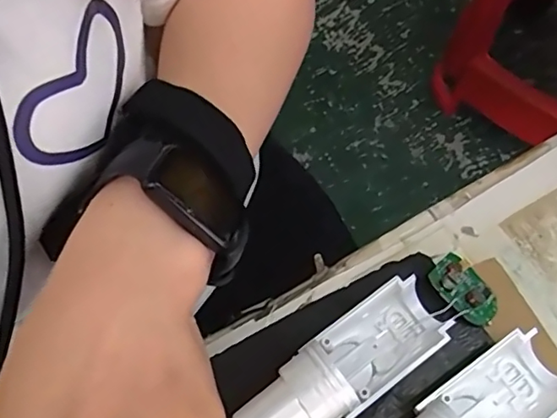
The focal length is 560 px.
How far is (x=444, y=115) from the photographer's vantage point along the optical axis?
1.108 metres

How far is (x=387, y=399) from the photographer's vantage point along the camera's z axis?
0.777 ft

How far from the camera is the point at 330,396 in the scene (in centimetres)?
20.4

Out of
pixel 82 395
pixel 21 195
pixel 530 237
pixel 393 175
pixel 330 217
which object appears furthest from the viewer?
pixel 393 175

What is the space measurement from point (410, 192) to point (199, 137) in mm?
873

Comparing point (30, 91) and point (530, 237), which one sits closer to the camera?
point (30, 91)

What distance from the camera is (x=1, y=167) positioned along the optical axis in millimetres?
205

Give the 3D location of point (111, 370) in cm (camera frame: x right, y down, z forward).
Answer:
(-5.4, 5.3, 18.8)

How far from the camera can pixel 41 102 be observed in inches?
8.02

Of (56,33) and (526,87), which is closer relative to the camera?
(56,33)

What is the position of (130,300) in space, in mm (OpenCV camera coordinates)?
(-51, 32, 198)

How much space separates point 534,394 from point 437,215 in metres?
0.097

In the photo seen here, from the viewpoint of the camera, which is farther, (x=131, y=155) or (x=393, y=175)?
(x=393, y=175)

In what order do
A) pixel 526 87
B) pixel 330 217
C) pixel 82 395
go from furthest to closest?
pixel 526 87 > pixel 330 217 > pixel 82 395

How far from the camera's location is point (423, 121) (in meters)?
1.118

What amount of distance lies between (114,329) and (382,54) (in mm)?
1105

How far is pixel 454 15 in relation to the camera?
1177 millimetres

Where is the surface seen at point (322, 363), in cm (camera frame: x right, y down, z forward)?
(1.6, 5.7, 20.7)

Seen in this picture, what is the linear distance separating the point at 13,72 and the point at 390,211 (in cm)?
92.1

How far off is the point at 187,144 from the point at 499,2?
82.6 centimetres

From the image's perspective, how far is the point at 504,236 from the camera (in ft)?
0.891

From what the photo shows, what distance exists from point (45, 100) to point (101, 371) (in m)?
0.096

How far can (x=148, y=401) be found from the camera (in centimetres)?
18.7
